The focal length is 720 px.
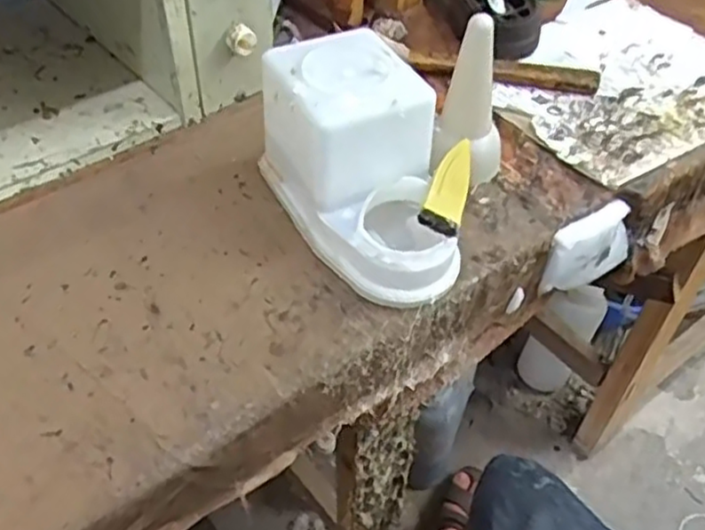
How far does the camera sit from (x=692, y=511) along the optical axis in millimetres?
1120

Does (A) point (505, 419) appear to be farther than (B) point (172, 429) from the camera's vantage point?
Yes

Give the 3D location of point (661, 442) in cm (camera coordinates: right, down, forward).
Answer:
(52.0, 29.9, 120.7)

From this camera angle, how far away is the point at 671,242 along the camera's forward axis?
0.707 meters

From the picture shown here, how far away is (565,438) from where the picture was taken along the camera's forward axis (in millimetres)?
1219

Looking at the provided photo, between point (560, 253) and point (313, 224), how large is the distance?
21.2cm

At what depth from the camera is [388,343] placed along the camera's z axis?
0.516 metres

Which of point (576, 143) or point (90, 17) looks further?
point (90, 17)

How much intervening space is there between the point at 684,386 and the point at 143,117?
1.048 metres

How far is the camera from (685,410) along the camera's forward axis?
1.258 meters

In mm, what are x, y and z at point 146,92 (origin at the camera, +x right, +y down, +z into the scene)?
(-198, -165, 686)

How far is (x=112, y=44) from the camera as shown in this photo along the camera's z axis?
2.382ft

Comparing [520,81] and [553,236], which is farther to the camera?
[520,81]

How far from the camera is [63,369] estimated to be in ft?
1.586

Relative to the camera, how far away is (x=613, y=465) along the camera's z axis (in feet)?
3.835

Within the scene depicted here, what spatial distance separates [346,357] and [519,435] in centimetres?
79.4

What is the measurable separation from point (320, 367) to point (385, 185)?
144 millimetres

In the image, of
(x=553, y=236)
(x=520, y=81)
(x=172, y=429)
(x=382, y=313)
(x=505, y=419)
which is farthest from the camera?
(x=505, y=419)

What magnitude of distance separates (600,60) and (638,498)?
2.383 feet

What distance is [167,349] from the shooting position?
0.498 metres

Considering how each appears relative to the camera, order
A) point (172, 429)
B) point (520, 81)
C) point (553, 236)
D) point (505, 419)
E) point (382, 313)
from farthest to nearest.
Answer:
1. point (505, 419)
2. point (520, 81)
3. point (553, 236)
4. point (382, 313)
5. point (172, 429)

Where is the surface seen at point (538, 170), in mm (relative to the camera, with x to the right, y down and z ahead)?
(165, -84, 637)

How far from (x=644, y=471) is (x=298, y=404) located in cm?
88.6
